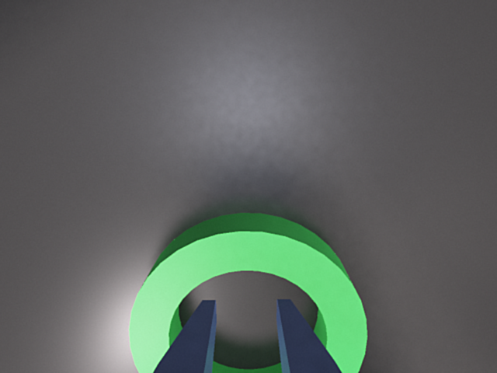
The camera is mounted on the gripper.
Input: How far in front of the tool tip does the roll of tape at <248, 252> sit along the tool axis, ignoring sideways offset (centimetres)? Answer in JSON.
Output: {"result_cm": 3.8}
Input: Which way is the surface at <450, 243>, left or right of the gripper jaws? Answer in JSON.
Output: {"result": "right"}
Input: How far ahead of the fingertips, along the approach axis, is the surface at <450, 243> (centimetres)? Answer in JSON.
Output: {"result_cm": 6.0}
